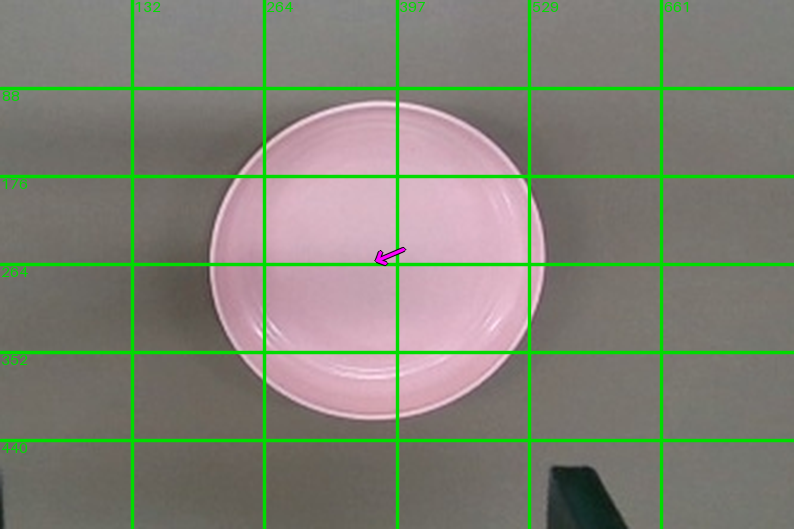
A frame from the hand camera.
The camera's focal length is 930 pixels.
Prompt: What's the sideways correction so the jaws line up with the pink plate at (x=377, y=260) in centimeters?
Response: Right: 3.5 cm

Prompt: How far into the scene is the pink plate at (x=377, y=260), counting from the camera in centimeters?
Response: 56.8 cm

